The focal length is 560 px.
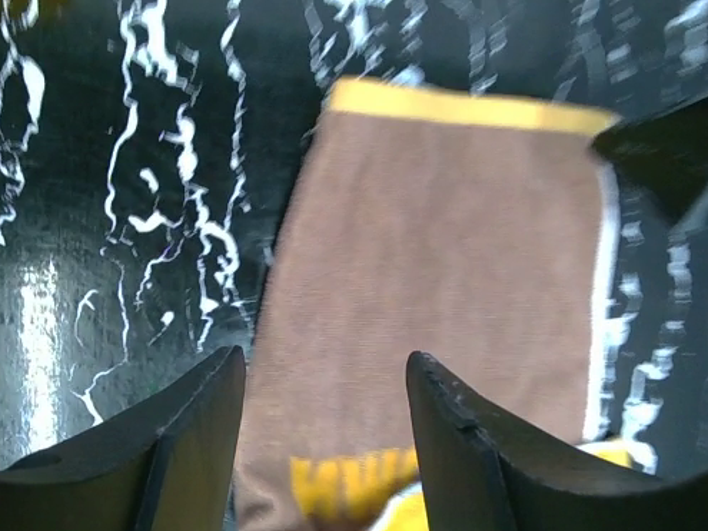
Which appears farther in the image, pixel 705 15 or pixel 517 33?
pixel 705 15

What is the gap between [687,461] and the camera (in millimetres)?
378

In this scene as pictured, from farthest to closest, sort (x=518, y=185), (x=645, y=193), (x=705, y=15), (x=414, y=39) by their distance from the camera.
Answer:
(x=705, y=15) > (x=518, y=185) > (x=414, y=39) > (x=645, y=193)

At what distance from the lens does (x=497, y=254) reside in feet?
1.067

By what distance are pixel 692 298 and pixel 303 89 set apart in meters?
0.282

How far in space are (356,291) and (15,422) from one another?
7.15 inches

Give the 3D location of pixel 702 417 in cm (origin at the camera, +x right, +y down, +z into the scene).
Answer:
(23.6, 10.3, 37.8)

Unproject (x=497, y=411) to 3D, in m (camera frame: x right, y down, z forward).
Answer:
(0.026, 0.027, 0.101)

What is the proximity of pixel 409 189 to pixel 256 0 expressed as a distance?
0.122 m

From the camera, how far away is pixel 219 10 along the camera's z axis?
0.898 ft

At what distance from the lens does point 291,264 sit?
29.1 centimetres

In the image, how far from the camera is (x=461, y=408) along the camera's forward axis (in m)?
0.101

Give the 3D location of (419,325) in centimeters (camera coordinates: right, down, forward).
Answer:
(3.7, 3.4, 31.3)

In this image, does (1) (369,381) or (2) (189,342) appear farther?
(1) (369,381)

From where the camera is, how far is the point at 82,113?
0.849 feet

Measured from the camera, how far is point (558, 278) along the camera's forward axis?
1.109 ft

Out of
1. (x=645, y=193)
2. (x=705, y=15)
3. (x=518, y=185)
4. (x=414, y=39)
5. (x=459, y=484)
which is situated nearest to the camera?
(x=459, y=484)

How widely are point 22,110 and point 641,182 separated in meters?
0.289

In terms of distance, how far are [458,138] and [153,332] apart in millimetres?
192

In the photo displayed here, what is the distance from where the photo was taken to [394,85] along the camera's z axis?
30.1 cm

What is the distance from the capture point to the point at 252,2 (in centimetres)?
27.8

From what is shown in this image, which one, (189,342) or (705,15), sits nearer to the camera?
(189,342)

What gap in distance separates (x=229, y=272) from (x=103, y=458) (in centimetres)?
21.5
